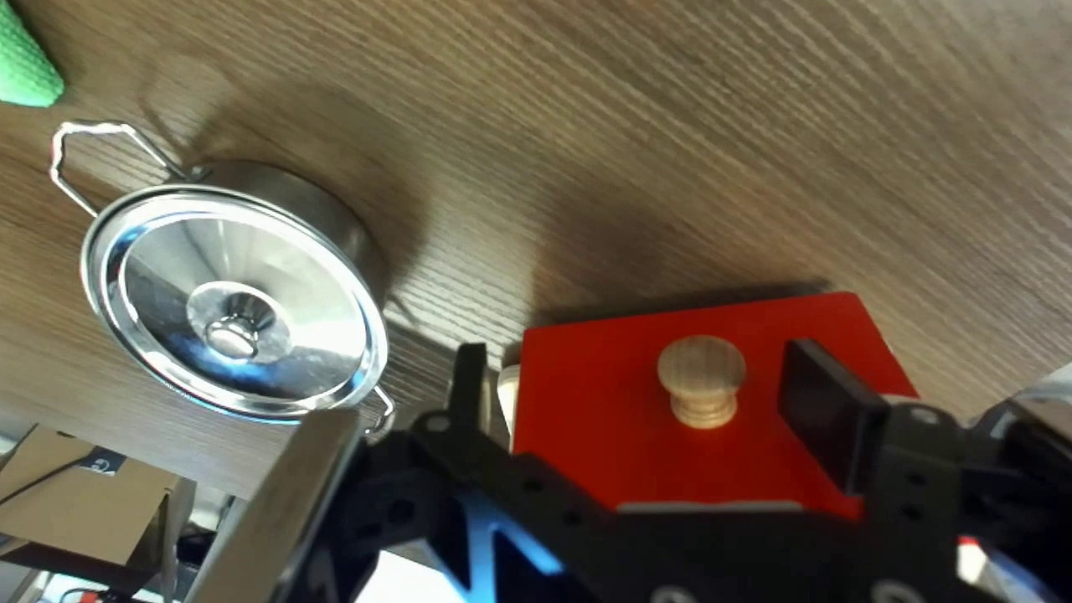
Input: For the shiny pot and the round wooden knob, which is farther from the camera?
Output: shiny pot
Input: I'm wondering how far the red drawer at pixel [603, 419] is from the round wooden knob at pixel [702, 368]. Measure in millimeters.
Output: 33
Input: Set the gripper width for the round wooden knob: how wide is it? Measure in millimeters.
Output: 22
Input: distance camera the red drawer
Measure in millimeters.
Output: 186
